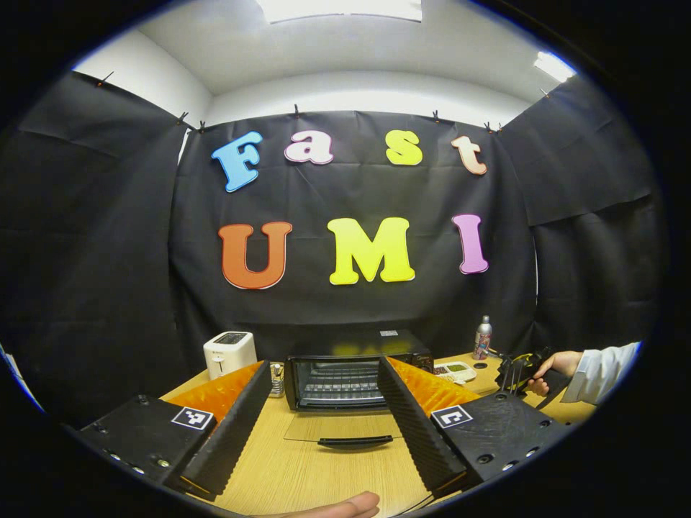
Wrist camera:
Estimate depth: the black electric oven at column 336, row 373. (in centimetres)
58.8 centimetres.
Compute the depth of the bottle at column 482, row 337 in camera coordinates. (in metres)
0.631 metres.
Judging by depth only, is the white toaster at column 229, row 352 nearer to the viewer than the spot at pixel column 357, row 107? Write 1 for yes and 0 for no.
1
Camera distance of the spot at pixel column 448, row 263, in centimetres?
85.3 centimetres.
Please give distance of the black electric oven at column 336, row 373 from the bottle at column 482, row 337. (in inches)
19.5 inches.
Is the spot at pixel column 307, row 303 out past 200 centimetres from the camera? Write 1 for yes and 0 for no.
0
